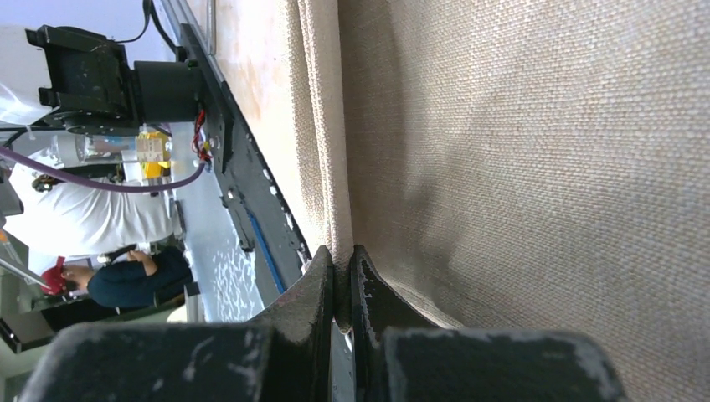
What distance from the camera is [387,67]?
0.452ft

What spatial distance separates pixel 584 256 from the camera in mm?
87

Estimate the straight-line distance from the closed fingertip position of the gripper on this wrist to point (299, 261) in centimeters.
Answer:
10.9

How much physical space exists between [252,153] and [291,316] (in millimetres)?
244

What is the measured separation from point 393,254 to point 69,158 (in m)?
0.80

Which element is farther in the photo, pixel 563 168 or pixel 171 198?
pixel 171 198

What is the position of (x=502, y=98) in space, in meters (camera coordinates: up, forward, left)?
(0.029, 0.099, -0.040)

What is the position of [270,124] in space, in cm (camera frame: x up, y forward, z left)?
(5.7, 25.9, 6.1)

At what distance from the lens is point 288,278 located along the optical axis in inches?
10.85

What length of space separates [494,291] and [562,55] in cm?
6.8

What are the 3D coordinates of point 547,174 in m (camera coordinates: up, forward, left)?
(0.007, 0.092, -0.049)

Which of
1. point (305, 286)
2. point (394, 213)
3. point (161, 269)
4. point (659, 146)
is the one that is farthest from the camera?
point (161, 269)

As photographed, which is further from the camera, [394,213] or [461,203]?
[394,213]

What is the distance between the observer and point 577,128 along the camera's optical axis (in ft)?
0.28

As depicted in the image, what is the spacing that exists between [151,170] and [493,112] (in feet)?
3.15

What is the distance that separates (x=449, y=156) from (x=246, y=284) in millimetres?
304

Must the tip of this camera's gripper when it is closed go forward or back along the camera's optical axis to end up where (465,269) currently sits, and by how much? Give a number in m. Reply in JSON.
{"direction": "back", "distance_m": 0.028}

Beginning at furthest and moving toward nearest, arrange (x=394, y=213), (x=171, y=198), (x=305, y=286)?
(x=171, y=198), (x=394, y=213), (x=305, y=286)

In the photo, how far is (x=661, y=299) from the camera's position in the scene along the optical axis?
0.07 m

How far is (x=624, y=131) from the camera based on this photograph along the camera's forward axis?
0.08 m

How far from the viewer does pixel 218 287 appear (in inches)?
20.79

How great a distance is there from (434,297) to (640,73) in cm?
9.4

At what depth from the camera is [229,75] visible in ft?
1.07

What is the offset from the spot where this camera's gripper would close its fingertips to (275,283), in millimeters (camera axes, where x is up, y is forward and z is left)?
(-43, 138, 60)

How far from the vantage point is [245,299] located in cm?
38.5

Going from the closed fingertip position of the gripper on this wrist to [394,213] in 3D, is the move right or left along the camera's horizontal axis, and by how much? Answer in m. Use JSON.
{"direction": "right", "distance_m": 0.020}
